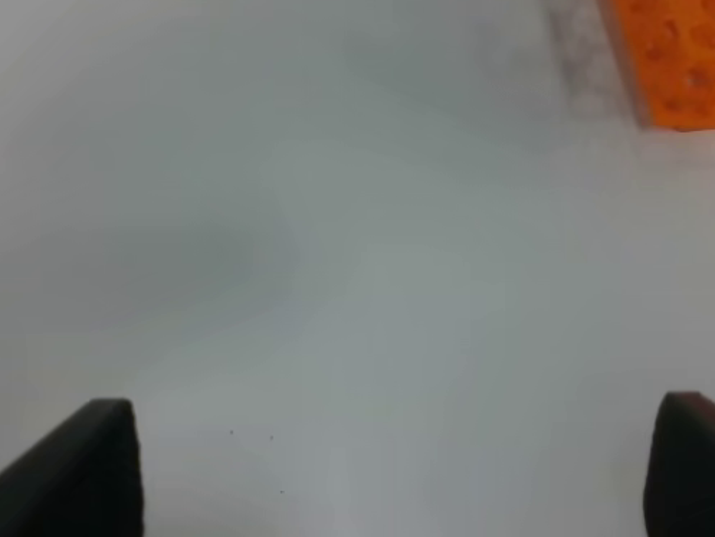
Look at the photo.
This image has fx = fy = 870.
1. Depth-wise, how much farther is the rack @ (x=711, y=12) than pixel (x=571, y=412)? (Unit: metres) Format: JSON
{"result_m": 0.067}
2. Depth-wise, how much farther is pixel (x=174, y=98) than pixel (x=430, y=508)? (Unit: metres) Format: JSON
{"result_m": 0.105}
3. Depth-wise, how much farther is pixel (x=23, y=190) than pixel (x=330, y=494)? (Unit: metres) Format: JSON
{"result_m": 0.073}
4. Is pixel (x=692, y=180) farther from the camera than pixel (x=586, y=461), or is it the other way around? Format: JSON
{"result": "pixel (x=692, y=180)"}
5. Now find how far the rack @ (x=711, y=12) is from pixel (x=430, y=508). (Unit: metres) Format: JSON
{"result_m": 0.286}
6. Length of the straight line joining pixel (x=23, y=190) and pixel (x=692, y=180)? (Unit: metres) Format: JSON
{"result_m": 0.331}
